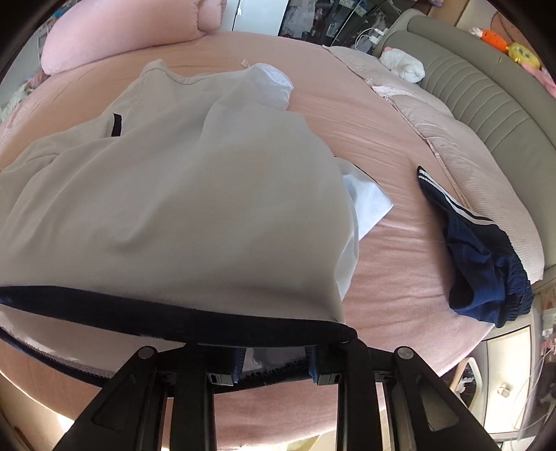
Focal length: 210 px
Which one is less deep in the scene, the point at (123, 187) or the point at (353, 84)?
the point at (123, 187)
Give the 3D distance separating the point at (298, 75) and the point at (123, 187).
18.8 inches
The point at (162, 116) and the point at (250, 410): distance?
10.8 inches
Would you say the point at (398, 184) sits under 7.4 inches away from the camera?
no
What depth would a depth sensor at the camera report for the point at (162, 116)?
6.9 inches
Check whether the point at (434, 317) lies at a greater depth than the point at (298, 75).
no
